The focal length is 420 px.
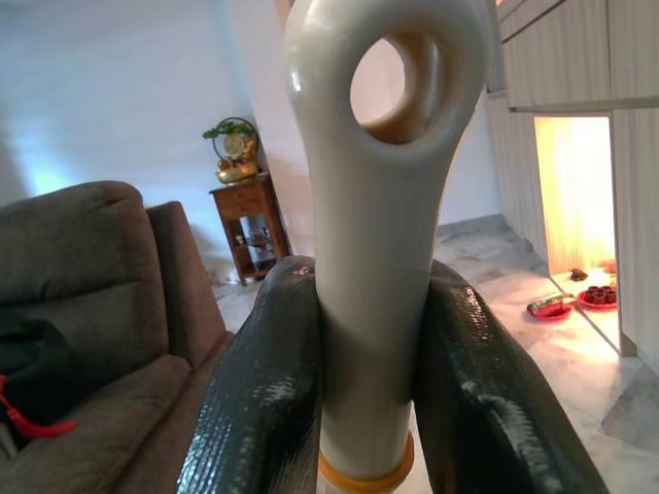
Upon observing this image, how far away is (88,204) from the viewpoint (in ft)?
2.632

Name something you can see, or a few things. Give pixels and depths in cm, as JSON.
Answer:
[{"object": "broom handle", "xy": [376, 207], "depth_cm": 6.2}]

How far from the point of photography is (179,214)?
3.188 feet

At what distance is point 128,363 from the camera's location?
2.740 feet

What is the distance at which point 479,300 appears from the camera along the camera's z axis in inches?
2.98

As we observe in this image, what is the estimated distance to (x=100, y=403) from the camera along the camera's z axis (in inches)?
30.78

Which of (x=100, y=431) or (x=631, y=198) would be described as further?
(x=631, y=198)

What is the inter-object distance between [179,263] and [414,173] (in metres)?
0.960

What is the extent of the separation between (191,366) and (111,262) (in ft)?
0.926

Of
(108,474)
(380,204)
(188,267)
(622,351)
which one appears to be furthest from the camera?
(622,351)

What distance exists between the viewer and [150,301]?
86.1 cm

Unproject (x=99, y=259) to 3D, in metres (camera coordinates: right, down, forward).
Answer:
(-0.461, 0.024, 0.815)

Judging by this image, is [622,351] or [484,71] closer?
[484,71]

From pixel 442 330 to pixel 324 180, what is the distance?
32mm

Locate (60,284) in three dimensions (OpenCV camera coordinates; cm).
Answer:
(-54.0, 7.3, 81.7)

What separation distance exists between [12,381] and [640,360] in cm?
157.8

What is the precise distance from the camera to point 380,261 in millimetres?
65

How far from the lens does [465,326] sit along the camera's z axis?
0.068 meters
